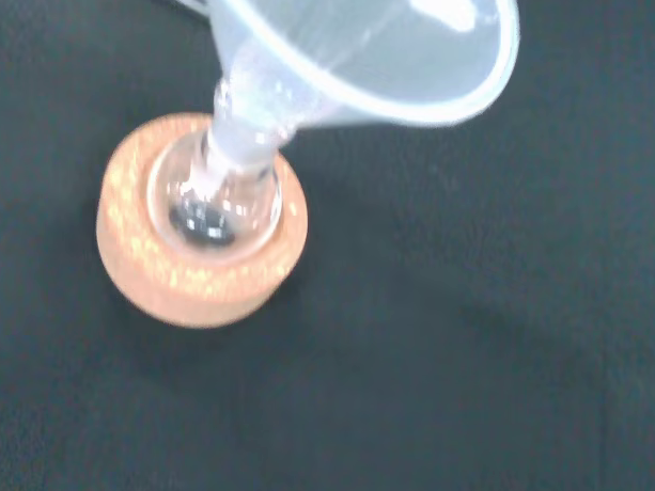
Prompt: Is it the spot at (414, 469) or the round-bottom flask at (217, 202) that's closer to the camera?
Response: the round-bottom flask at (217, 202)

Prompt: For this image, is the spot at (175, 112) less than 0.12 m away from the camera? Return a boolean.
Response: false

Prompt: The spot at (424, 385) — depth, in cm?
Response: 28.6 cm

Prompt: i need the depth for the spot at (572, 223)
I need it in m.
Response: 0.364 m

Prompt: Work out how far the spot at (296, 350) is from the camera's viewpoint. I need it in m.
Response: 0.269 m

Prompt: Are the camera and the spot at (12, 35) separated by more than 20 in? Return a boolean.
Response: false

